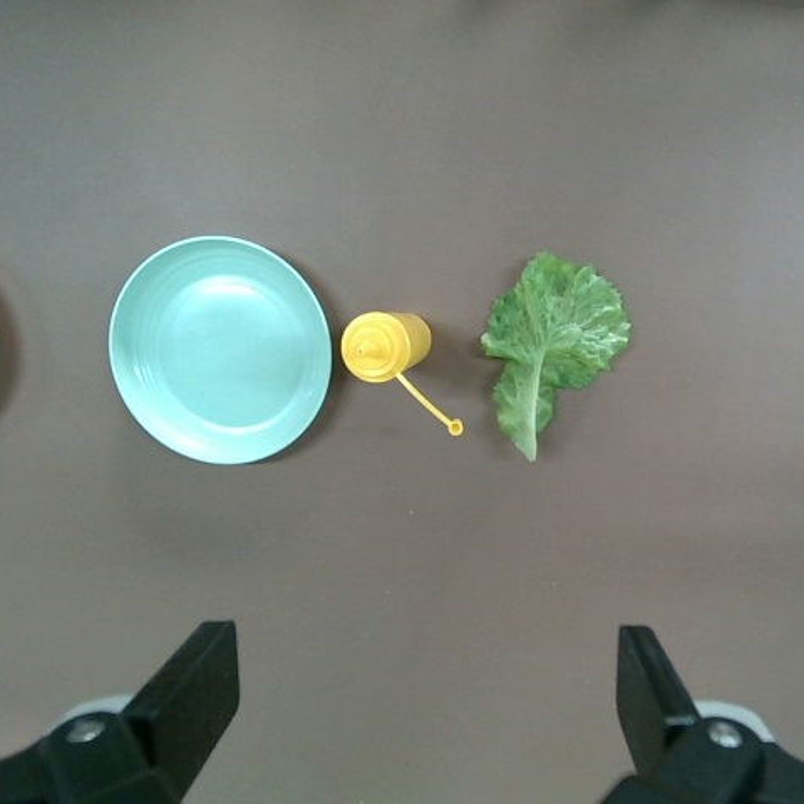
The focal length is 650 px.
lettuce leaf (x, y): (553, 335)
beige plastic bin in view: No.
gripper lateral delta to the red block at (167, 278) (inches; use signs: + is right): Not visible.
